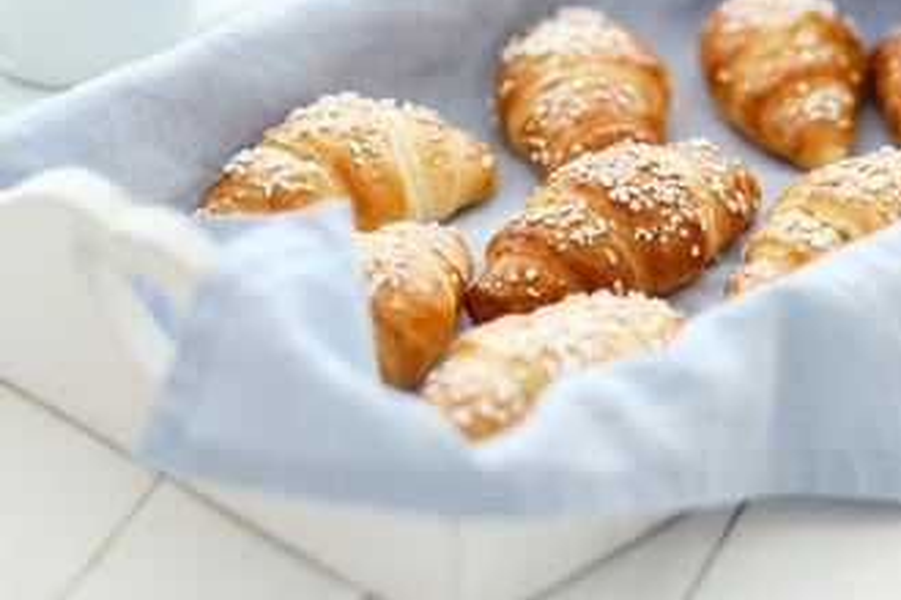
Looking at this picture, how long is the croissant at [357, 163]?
Roughly 95mm at its longest.
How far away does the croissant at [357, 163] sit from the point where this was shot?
The depth is 1189mm.
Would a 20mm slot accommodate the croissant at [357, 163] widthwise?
Nope
